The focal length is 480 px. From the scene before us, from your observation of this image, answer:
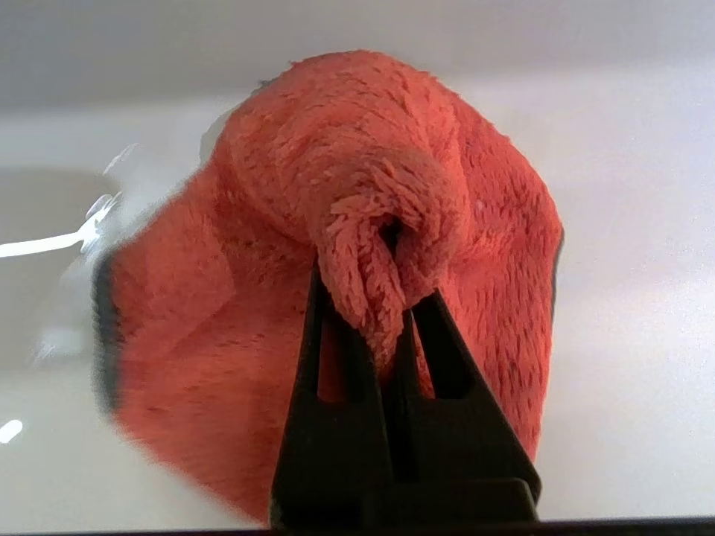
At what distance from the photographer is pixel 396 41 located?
14.7 cm

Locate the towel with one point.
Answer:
(377, 193)

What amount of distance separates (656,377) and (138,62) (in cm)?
19.1

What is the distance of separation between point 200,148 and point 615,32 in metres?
0.136

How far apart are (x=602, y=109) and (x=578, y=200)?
1.21 inches

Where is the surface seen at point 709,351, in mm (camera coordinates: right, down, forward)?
(118, 28, 165)

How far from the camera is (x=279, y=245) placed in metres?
0.133

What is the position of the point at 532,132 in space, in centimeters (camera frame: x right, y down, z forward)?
(5.5, -4.3, 15.4)

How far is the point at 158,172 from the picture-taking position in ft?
0.450

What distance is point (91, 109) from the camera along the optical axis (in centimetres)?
13.4

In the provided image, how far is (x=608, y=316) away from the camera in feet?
0.525

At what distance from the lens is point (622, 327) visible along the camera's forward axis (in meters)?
0.161

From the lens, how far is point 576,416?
0.160 m

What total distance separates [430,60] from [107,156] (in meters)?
0.101

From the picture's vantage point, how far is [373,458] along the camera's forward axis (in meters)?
0.071
